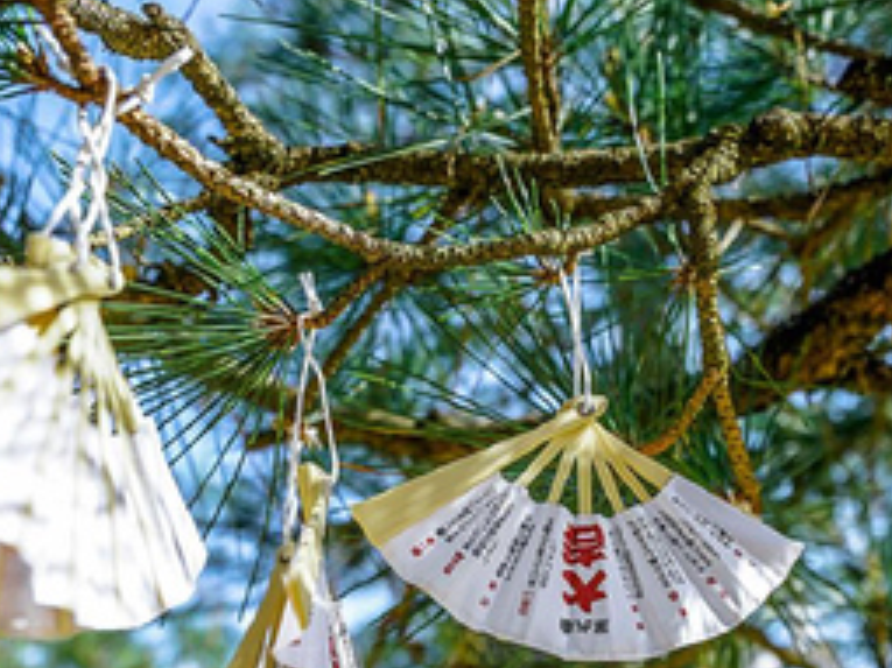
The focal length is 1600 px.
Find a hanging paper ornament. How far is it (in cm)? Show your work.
Location: (8, 438)
Endpoints: (1, 634), (113, 82)
Span in the image = √((113 − 1)² + (634 − 82)²) = 563 px
Real span ≈ 12.2 cm
Depth = focal length × real span ÷ span in the image = 1600 × 12.2 ÷ 563 = 34.7 cm
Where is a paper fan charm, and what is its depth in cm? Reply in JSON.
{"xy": [292, 631], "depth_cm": 42.9}
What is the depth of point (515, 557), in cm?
44.3
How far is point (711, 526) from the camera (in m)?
0.445
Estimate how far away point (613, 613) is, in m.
0.437
